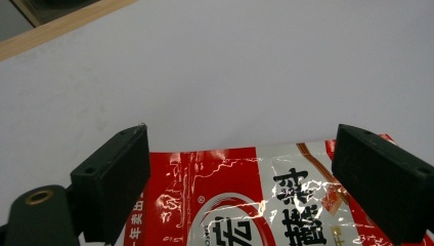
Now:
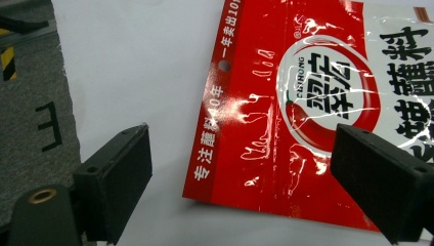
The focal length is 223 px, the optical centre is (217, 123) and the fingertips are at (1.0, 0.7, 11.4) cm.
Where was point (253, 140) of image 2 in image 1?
out of view
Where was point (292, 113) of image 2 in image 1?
out of view
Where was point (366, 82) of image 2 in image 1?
[265, 238]
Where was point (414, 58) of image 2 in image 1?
[302, 202]
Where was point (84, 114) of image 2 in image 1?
out of view
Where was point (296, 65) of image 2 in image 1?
[202, 236]
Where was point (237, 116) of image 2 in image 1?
out of view
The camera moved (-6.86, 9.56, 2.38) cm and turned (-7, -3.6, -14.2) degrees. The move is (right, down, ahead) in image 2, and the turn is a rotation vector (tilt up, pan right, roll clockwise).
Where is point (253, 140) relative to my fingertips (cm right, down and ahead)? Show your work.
Same point in image 1: out of view, so can't triangulate
Depth by eye ~ 12.2 cm
Right of the camera = (x - centre x) * depth / focal length = (253 - 217) * 12.2 / 223 = 2.0 cm
Down from the camera = (y - centre y) * depth / focal length = (140 - 123) * 12.2 / 223 = 0.9 cm
Offset = (right, down, depth) - fingertips = (2.0, 0.9, 12.2) - (1.0, 0.7, 11.4) = (1.0, 0.2, 0.8) cm
Between the fingers? maybe
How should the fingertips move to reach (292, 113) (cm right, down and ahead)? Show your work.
Same point in image 1: out of view, so can't triangulate
Depth by eye ~ 13.1 cm
Right of the camera = (x - centre x) * depth / focal length = (292 - 217) * 13.1 / 223 = 4.4 cm
Down from the camera = (y - centre y) * depth / focal length = (113 - 123) * 13.1 / 223 = -0.6 cm
Offset = (right, down, depth) - fingertips = (4.4, -0.6, 13.1) - (1.0, 0.7, 11.4) = (3.4, -1.3, 1.7) cm
Between the fingers? no
